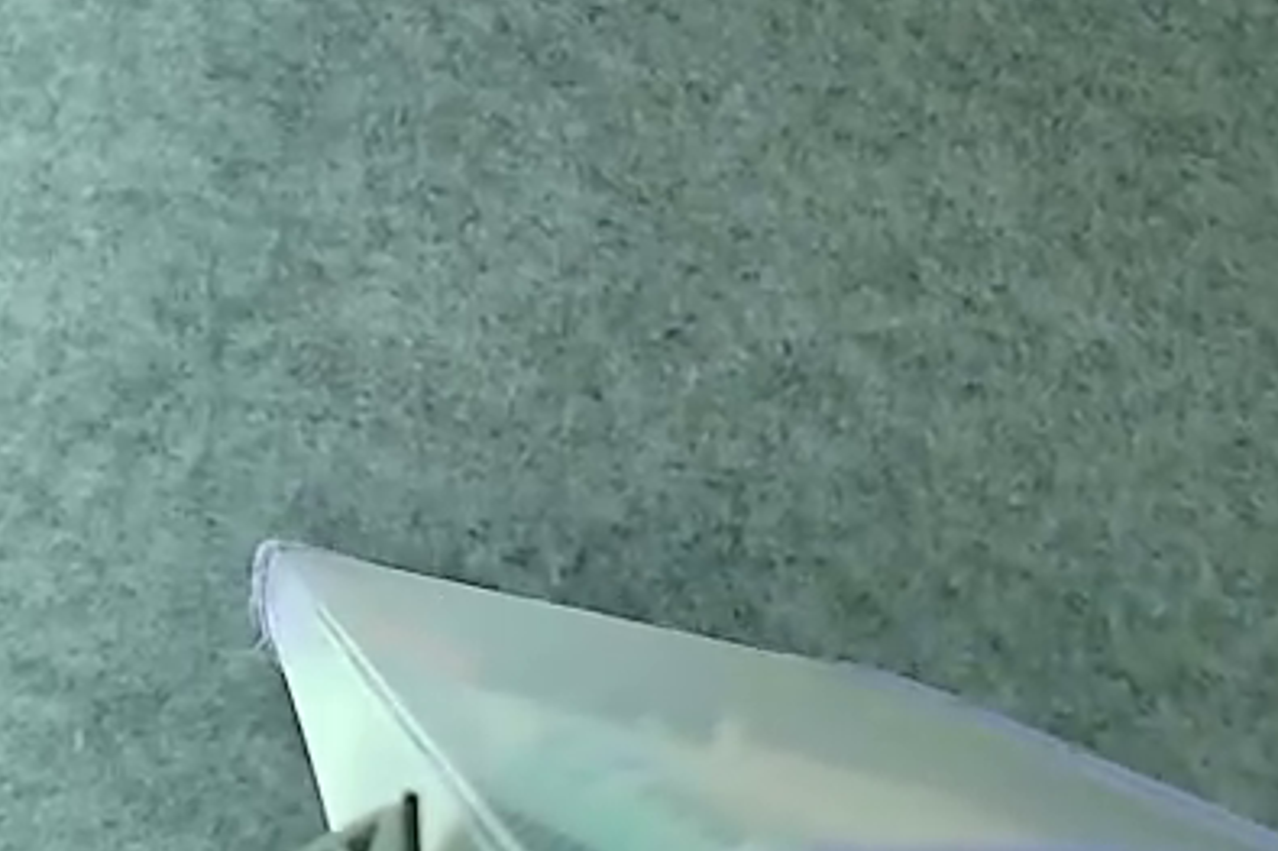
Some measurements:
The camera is 0.30 m above the table.
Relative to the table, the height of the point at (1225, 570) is 0.00 m.
